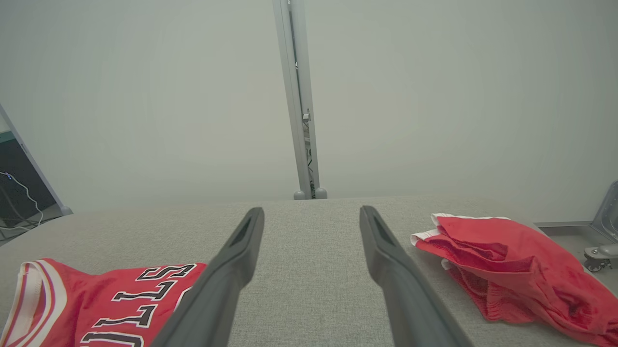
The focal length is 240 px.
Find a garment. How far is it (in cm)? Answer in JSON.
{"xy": [526, 282], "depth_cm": 19.1}
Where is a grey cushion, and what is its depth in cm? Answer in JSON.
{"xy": [312, 300], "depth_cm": 26.8}
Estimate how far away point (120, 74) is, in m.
0.689
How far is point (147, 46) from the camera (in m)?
0.652
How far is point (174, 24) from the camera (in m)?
0.622
